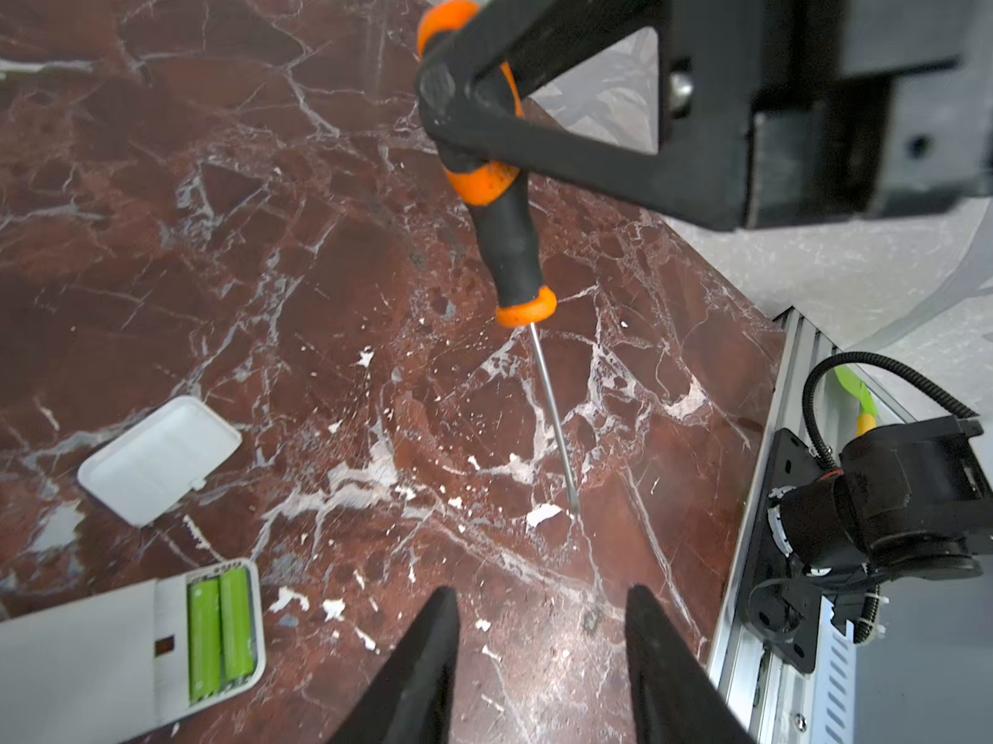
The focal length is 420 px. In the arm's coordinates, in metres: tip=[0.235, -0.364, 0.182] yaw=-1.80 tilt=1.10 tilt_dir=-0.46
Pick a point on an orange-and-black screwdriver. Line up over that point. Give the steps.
Orange-and-black screwdriver: pixel (510, 246)
Spot straight below the gripper: (410, 646)
Error right in the picture ≈ -0.017 m, ignoring height (the point only appears right of the landing spot because of the viewpoint)
Error up in the picture ≈ 0.085 m
Picture right, in the arm's axes = (cos(yaw), sin(yaw)) = (cos(-1.80), sin(-1.80)) = (-0.227, -0.974)
Picture up, in the arm's axes = (-sin(yaw), cos(yaw)) = (0.974, -0.227)
Move = error right * picture right + error up * picture up = -0.017 * (-0.227, -0.974) + 0.085 * (0.974, -0.227) = (0.087, -0.003) m
Goal = tip + move = (0.235, -0.364) + (0.087, -0.003) = (0.322, -0.367) m
Length of the move = sqrt(0.087^2 + (-0.003)^2) = 0.087 m
Lined up already (within 0.02 m)? 0.087 >= 0.02, so no
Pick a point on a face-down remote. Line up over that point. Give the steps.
Face-down remote: pixel (65, 665)
Spot straight below the gripper: (410, 646)
Error right in the picture ≈ -0.135 m
Error up in the picture ≈ -0.007 m
Picture right, in the arm's axes = (cos(yaw), sin(yaw)) = (cos(-1.80), sin(-1.80)) = (-0.227, -0.974)
Picture up, in the arm's axes = (-sin(yaw), cos(yaw)) = (0.974, -0.227)
Move = error right * picture right + error up * picture up = -0.135 * (-0.227, -0.974) + (-0.007) * (0.974, -0.227) = (0.024, 0.133) m
Goal = tip + move = (0.235, -0.364) + (0.024, 0.133) = (0.259, -0.231) m
Length of the move = sqrt(0.024^2 + 0.133^2) = 0.135 m
Lined up already (within 0.02 m)? 0.135 >= 0.02, so no
